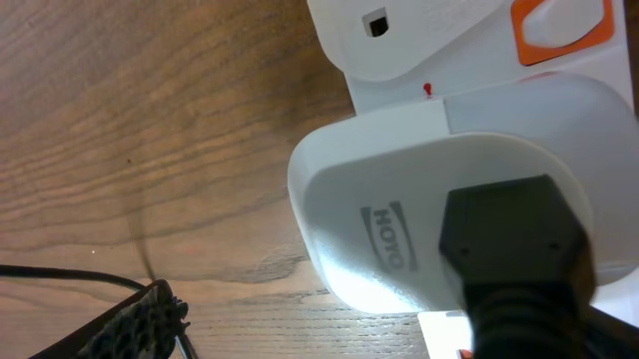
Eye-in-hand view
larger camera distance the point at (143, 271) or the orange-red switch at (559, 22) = point at (143, 271)
